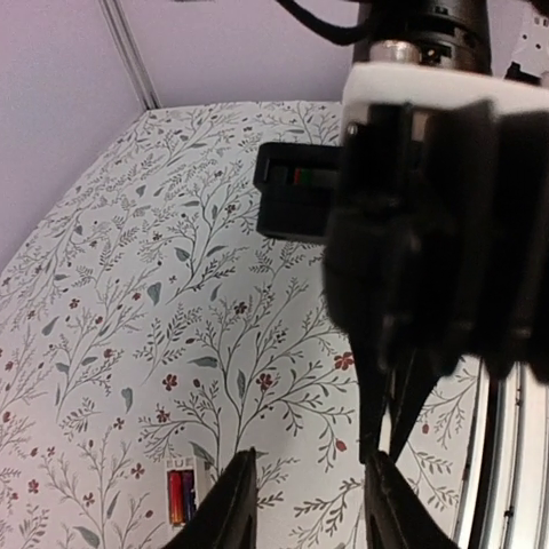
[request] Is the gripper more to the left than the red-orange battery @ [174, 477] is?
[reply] No.
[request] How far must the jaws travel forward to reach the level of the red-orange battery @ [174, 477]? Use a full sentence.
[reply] To be level with the red-orange battery @ [174, 477], the gripper must still advance 0.109 metres.
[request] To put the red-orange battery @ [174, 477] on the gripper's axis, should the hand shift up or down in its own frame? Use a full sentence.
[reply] To aim directly at the red-orange battery @ [174, 477], the end effector must shift, in its own frame, down.
